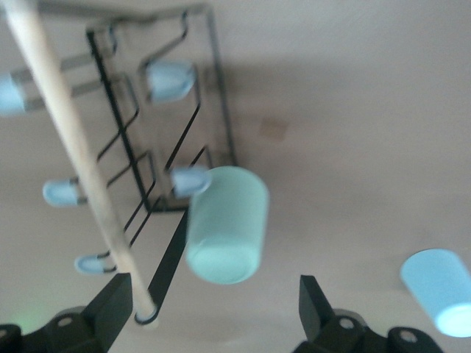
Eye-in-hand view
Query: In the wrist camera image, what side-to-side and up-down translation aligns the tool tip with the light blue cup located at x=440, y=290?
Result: right: 25.4 cm and down: 9.5 cm
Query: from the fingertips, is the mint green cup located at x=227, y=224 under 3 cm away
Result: no
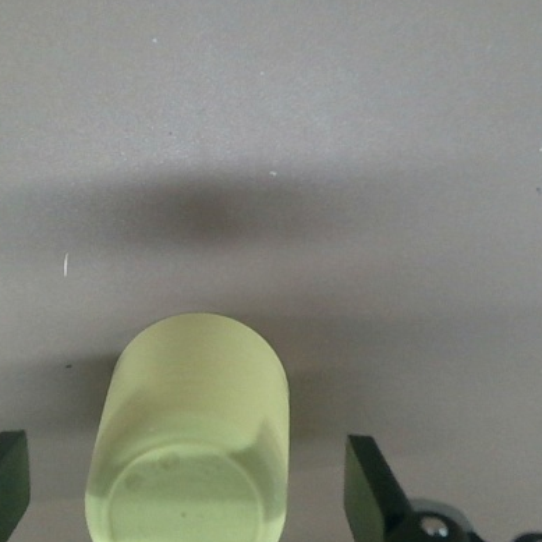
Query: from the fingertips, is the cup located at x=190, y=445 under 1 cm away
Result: no
